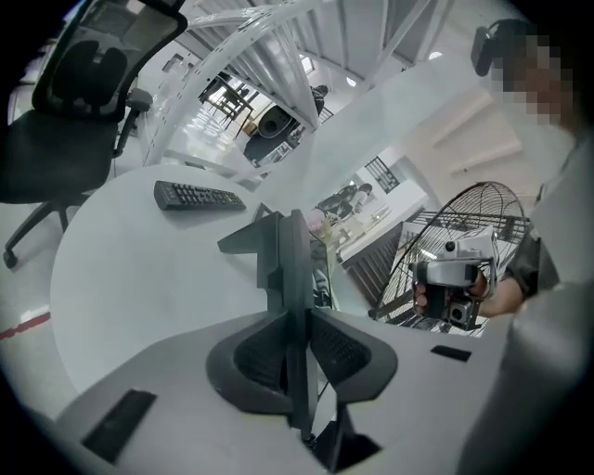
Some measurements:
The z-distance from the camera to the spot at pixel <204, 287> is 12.9 cm.
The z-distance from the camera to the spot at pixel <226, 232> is 20.7 cm.
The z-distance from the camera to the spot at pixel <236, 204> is 25.5 cm.
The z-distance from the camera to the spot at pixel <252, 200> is 34.0 cm.
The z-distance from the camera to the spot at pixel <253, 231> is 13.3 cm.
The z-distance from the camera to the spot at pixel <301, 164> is 55.0 cm.
